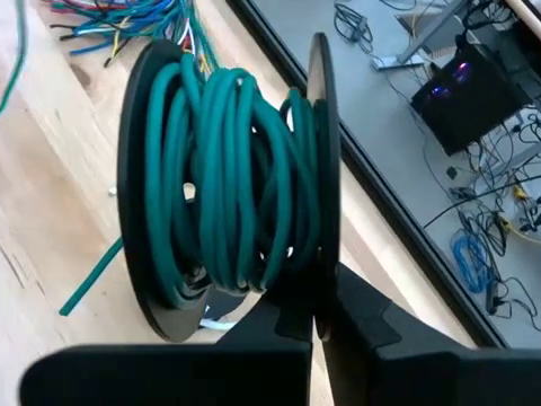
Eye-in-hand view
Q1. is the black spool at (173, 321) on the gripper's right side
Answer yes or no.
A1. No.

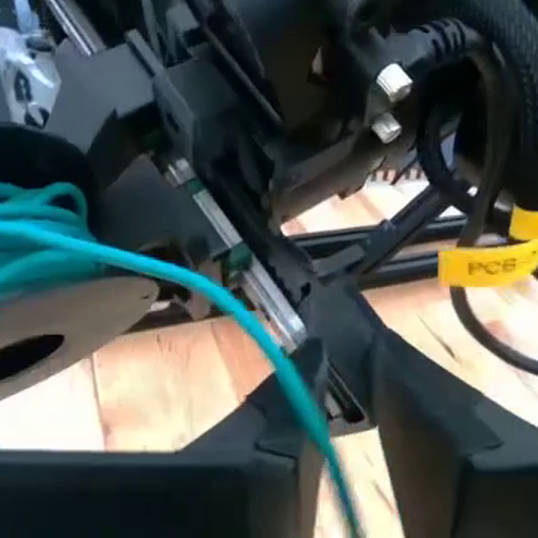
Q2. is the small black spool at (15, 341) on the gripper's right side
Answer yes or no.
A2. No.

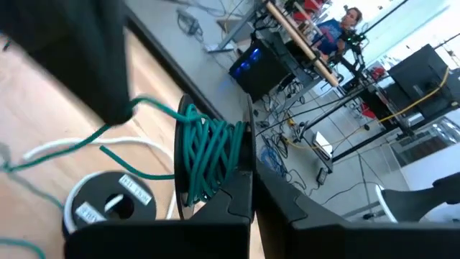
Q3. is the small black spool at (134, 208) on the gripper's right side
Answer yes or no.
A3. No.

